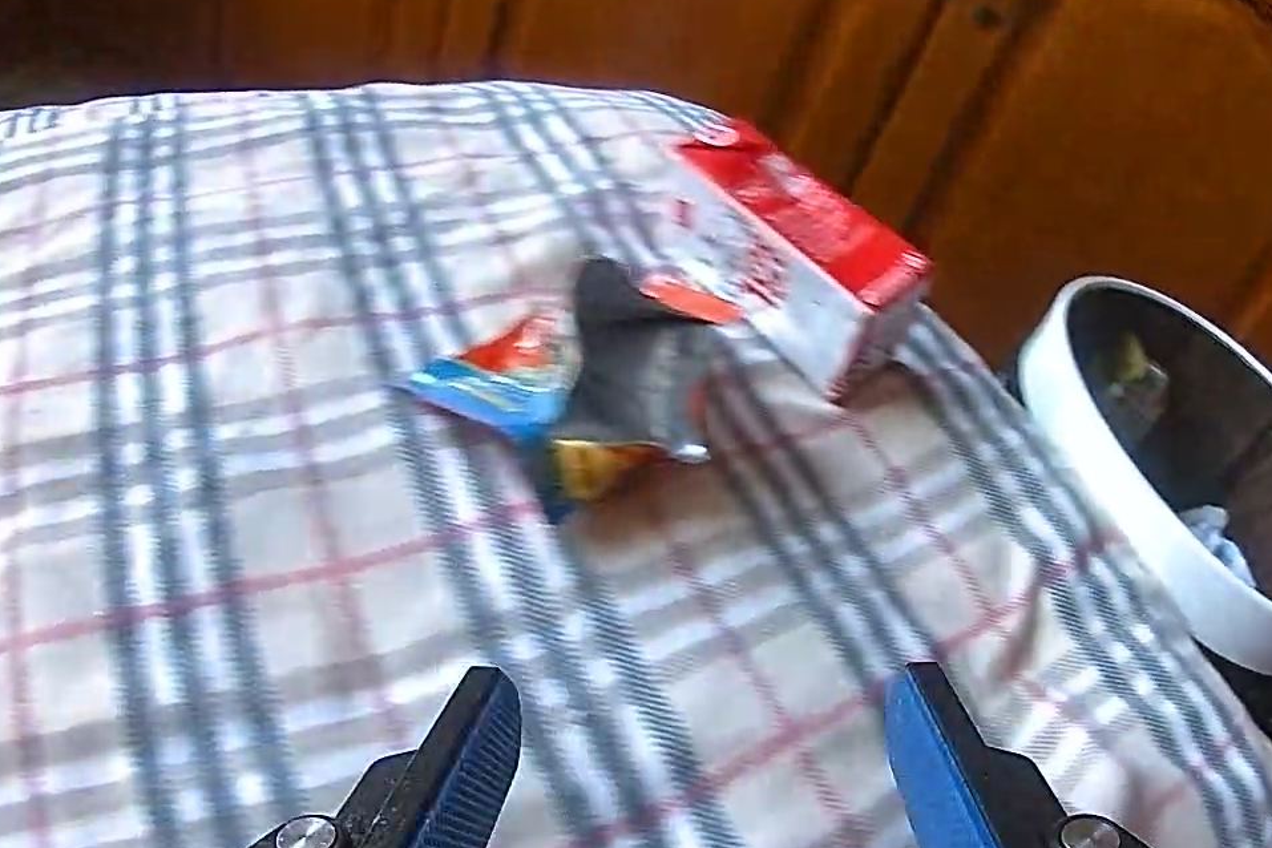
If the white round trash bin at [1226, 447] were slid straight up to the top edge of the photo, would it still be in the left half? no
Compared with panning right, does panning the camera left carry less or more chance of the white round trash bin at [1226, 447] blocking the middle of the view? less
